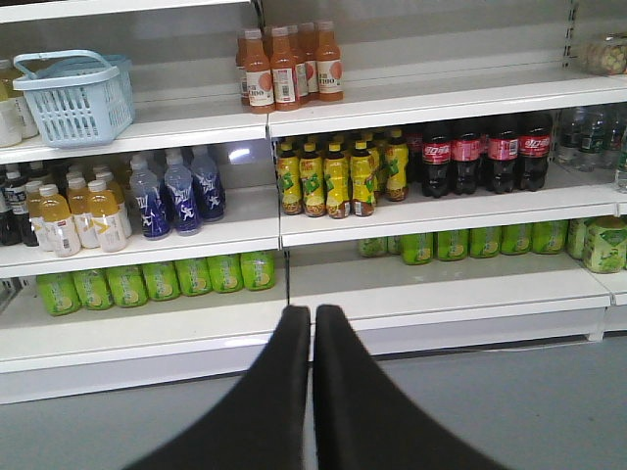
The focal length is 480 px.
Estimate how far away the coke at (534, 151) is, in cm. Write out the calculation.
Physical size ~ 7.6 cm
Edge pixels: (520, 149), (548, 153)
Apparent size = sqrt((548 - 520)**2 + (153 - 149)**2) = 28 px
Depth = focal length * physical size / apparent size = 480 * 7.6 / 28 = 130.3 cm
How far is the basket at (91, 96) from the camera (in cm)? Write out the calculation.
Physical size ~ 24.3 cm
Edge pixels: (27, 101), (131, 94)
Apparent size = sqrt((131 - 27)**2 + (101 - 94)**2) = 104 px
Depth = focal length * physical size / apparent size = 480 * 24.3 / 104 = 112.2 cm
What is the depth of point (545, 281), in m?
1.409
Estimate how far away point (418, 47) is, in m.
1.410
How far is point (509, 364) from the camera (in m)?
1.344
